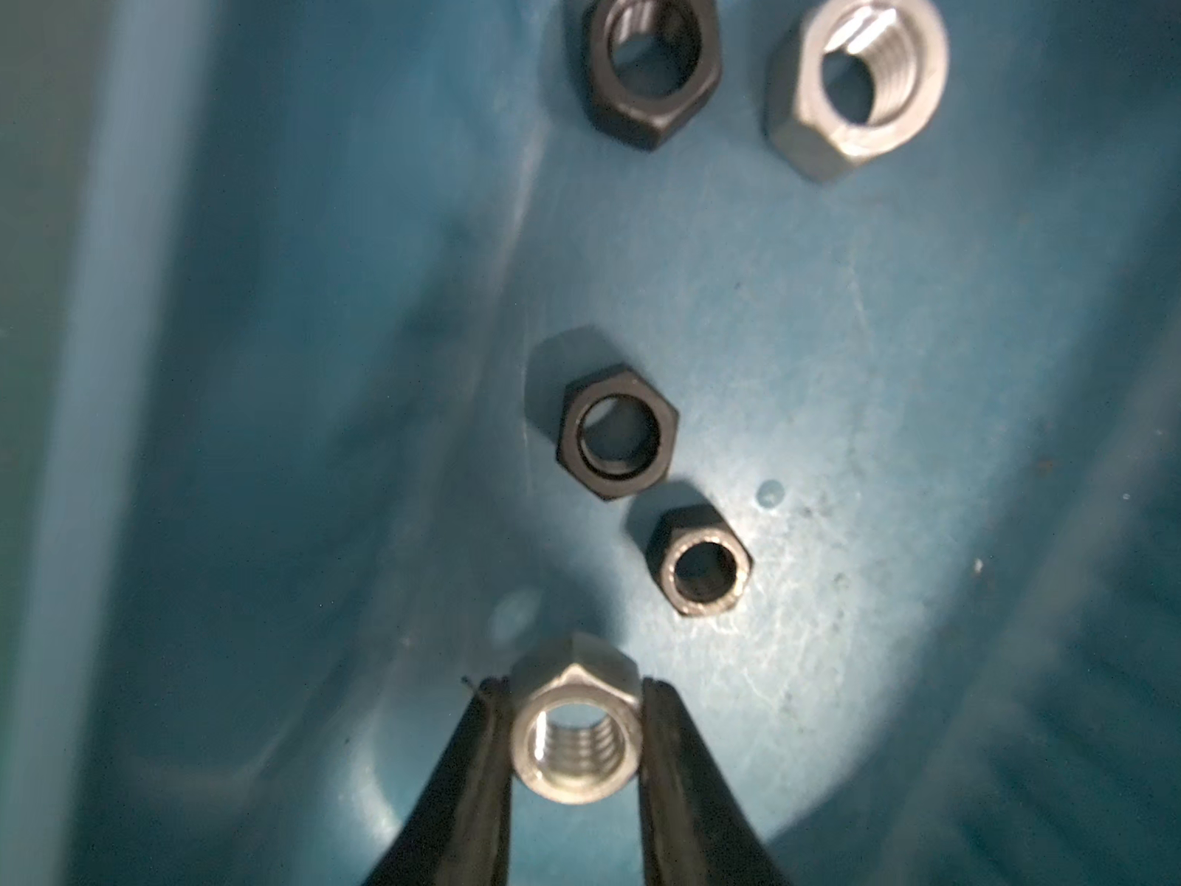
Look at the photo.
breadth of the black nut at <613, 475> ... 2.3 centimetres
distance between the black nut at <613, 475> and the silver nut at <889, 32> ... 8.1 centimetres
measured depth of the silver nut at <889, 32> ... 7.9 centimetres
